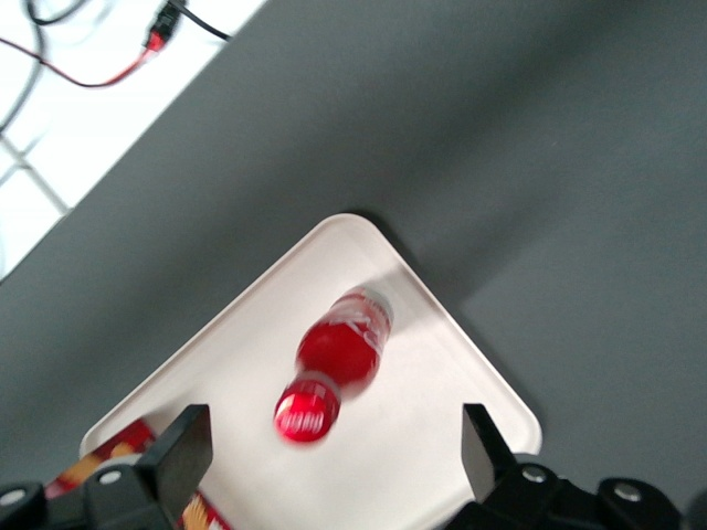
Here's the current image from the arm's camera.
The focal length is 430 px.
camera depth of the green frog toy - Not visible.
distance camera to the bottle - 22.8 centimetres.
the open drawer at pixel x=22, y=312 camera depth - No open drawer visible.
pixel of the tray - x=442, y=366
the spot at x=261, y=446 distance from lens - 39.1 centimetres.
